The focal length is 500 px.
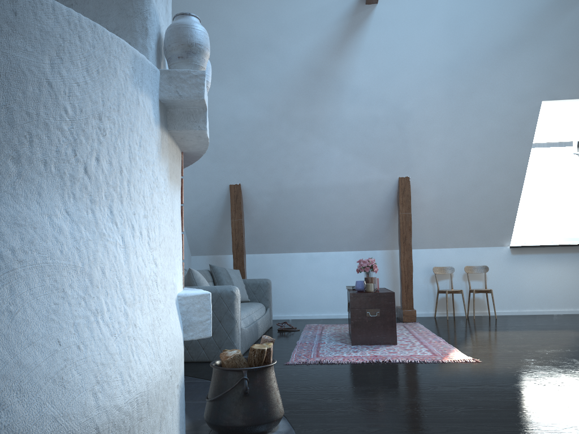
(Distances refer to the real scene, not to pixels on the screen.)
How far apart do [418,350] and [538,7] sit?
12.4 ft

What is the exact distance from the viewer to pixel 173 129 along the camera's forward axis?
2191 millimetres

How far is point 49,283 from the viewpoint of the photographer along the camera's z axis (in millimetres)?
1313

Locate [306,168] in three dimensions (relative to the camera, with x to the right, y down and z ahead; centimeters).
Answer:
(22, -63, 647)

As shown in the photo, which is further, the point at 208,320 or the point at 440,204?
the point at 440,204

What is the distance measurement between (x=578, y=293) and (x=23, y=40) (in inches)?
292

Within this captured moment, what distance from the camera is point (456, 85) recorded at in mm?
5749

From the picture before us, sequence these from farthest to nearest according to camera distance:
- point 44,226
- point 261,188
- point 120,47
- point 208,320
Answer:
1. point 261,188
2. point 208,320
3. point 120,47
4. point 44,226

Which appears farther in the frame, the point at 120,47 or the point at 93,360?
the point at 120,47

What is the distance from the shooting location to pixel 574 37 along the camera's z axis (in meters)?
5.39

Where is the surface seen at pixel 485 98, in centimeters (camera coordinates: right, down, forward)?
(228, -138, 583)

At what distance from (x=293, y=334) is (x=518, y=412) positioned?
328cm

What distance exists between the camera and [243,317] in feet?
15.8

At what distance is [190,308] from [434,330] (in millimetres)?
4002

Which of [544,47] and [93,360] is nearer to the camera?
[93,360]

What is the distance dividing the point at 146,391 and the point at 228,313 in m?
2.60

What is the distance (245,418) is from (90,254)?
116cm

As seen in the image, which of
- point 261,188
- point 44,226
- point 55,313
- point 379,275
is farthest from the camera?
point 379,275

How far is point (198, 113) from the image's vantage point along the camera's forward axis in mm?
2206

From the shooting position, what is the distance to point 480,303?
23.0 feet

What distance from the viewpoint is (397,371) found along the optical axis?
11.6ft

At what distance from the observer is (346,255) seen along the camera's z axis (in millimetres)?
7229

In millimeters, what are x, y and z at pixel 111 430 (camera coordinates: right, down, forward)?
(-452, 543, 1272)
